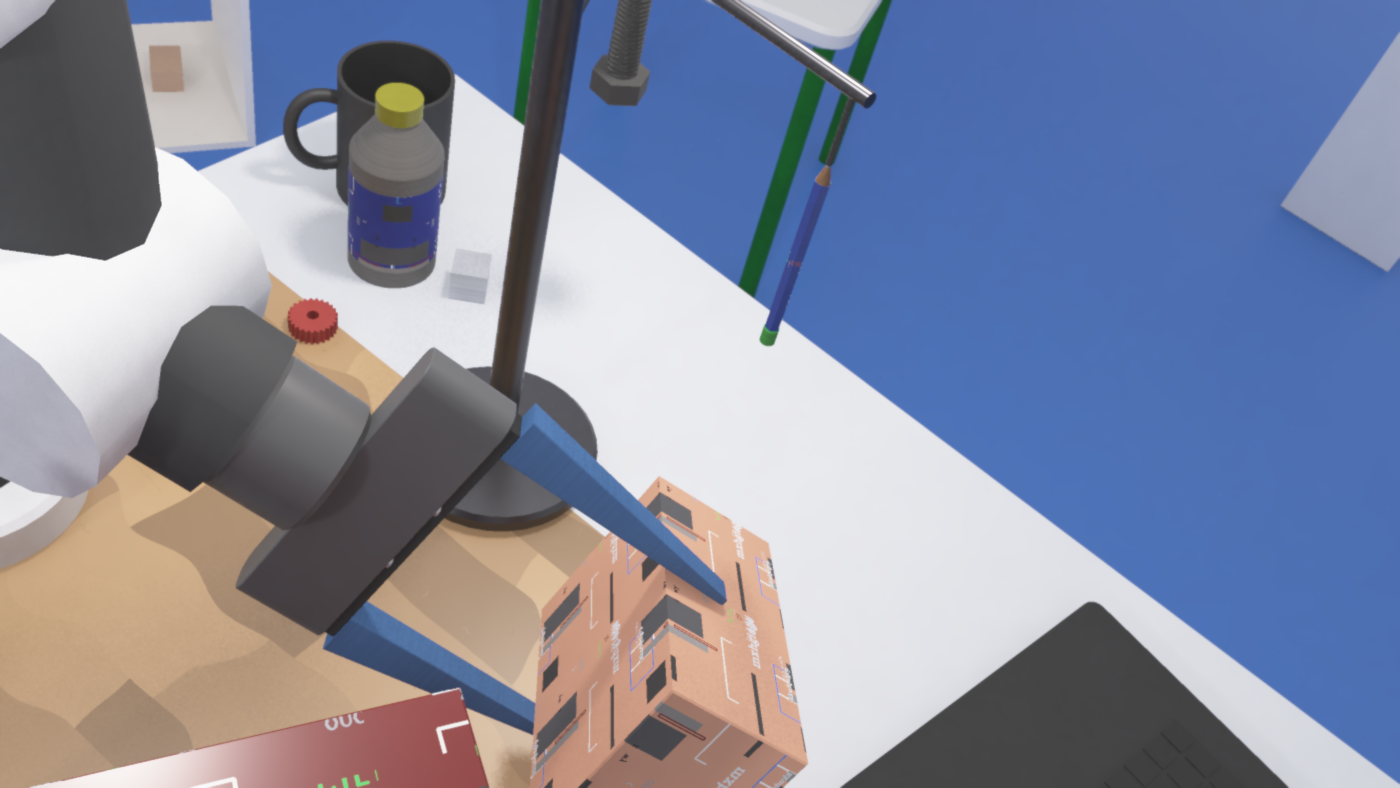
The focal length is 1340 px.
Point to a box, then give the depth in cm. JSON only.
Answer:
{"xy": [667, 666], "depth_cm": 53.8}

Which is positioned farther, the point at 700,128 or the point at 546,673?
the point at 700,128

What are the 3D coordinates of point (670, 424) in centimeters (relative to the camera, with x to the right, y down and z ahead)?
(-2.0, 2.1, 90.3)

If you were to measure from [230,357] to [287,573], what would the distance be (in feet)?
0.35

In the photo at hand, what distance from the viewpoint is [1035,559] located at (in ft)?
2.92

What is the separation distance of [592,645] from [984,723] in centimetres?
28.7

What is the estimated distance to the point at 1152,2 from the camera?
2.80 m

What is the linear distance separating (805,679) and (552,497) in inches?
7.44

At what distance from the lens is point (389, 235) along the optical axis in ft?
2.94

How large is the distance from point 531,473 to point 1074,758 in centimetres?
41.0

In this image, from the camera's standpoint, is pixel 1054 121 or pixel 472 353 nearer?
pixel 472 353

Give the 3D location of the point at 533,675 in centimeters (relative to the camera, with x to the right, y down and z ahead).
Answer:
(-9.4, 15.9, 75.7)

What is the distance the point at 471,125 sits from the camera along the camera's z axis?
107.0 cm

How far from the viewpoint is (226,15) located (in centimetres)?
191.6

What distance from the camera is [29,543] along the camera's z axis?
2.396 feet

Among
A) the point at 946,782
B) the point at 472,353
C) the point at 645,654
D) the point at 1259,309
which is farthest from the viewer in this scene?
the point at 1259,309

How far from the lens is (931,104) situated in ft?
7.78

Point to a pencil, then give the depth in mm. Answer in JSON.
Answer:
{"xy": [796, 257], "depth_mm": 560}

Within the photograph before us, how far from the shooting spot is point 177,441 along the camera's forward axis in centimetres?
50.3
